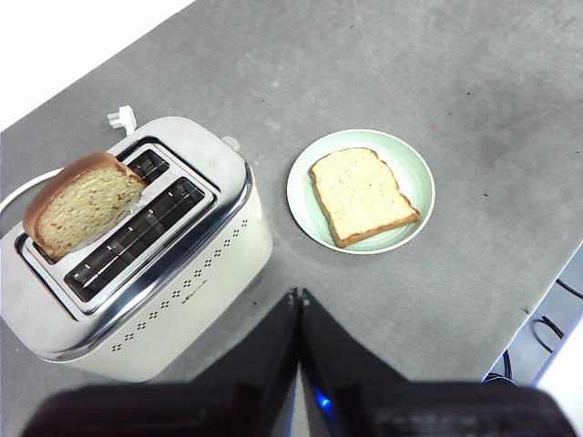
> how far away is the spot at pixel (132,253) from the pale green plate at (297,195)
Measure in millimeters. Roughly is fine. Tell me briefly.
Somewhere around 265 mm.
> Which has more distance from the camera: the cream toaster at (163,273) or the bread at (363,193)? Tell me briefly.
It would be the bread.
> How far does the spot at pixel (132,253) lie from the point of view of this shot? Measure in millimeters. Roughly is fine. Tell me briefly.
Roughly 379 mm.
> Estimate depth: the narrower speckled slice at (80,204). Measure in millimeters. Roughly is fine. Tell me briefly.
That's 372 mm.
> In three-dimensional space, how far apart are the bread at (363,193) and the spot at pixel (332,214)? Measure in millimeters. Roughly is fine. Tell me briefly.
Somewhere around 61 mm.
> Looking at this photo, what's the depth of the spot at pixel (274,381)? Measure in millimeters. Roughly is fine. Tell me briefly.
Looks like 85 mm.
